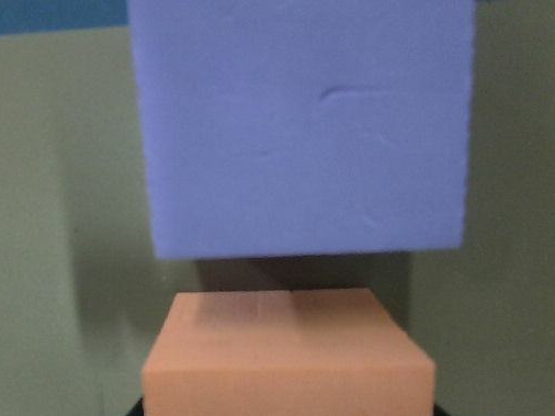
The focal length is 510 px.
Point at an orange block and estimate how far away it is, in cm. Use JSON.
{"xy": [290, 400], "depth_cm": 11.0}
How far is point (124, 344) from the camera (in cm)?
17.0
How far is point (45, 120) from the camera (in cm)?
15.2
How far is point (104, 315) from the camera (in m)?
0.17
